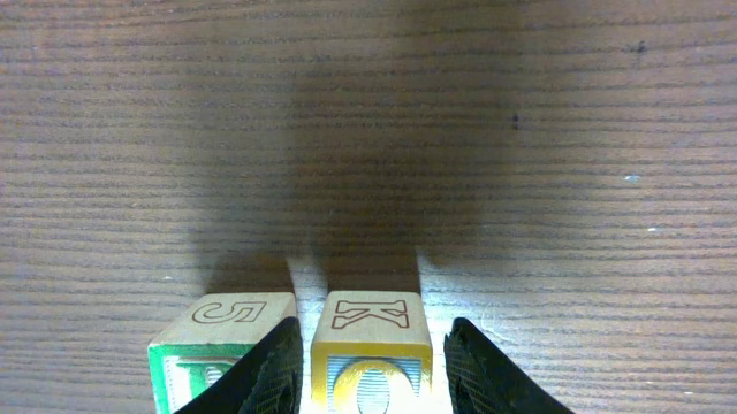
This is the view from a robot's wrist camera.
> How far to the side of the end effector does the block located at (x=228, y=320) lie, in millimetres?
38 mm left
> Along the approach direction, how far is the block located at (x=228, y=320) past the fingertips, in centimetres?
Roughly 0.7 cm
